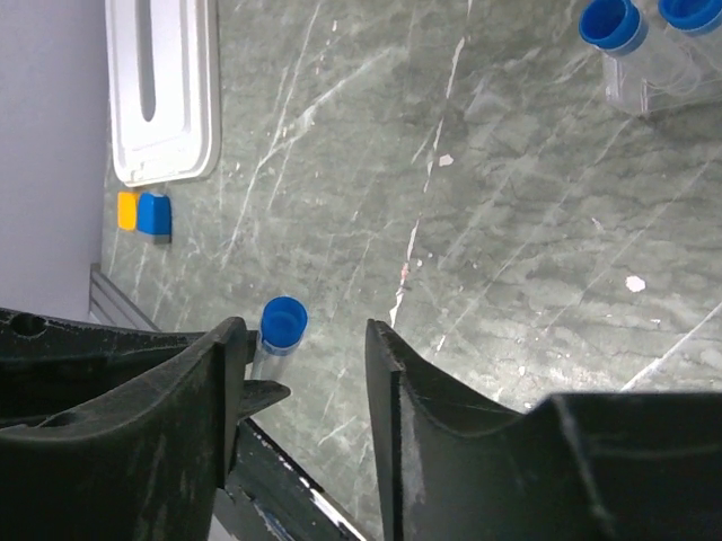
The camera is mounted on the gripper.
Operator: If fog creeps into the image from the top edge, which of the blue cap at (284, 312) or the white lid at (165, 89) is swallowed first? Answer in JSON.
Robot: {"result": "the white lid"}
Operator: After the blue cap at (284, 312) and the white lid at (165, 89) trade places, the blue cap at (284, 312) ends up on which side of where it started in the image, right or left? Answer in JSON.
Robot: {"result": "left"}
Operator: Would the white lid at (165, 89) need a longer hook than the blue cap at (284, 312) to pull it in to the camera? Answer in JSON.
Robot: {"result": "yes"}
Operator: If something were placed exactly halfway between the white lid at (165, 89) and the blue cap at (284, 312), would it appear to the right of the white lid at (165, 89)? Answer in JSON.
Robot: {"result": "yes"}
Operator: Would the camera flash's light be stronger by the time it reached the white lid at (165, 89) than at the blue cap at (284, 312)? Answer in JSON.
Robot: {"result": "no"}
